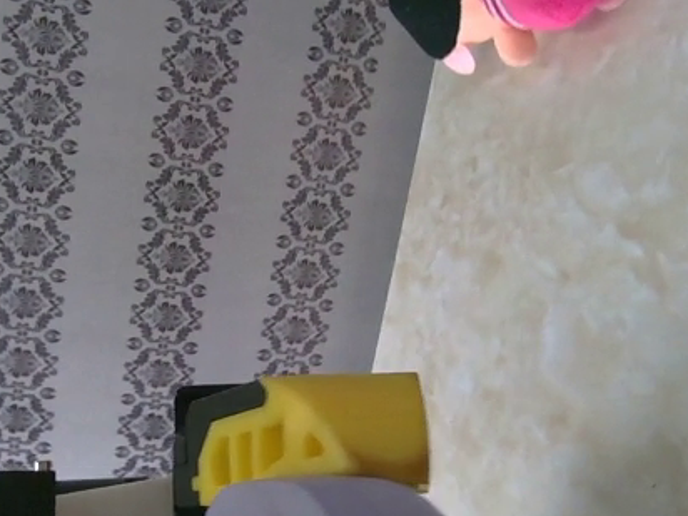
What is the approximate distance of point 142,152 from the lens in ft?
1.970

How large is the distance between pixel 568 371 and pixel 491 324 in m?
0.086

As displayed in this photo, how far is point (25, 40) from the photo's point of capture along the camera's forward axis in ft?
1.817

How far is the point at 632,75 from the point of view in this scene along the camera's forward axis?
37.4cm

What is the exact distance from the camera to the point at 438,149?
0.581m

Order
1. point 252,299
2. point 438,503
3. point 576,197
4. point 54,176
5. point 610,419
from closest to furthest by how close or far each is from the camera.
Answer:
point 610,419 → point 576,197 → point 438,503 → point 54,176 → point 252,299

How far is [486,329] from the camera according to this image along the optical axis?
470mm

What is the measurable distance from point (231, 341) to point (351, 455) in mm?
567

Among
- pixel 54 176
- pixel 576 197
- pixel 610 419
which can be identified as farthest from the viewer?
pixel 54 176

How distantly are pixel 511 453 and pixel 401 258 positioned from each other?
0.241 m

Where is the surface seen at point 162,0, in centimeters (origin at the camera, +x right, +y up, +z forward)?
(-16.2, 22.9, 58.4)

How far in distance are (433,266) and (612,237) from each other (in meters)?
0.202

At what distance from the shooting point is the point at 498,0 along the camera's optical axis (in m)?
0.409

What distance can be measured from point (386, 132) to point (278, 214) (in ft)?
0.442

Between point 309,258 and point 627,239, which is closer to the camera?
point 627,239

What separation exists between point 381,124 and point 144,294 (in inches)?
11.32

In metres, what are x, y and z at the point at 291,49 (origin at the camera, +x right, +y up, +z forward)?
(-0.051, 0.195, 0.626)

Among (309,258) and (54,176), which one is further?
(309,258)

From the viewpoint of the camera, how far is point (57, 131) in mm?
574

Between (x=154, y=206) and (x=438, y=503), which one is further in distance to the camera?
(x=154, y=206)

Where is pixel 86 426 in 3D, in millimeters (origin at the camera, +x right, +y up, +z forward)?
(-261, -170, 627)

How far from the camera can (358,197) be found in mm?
670

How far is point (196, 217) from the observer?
62.6cm
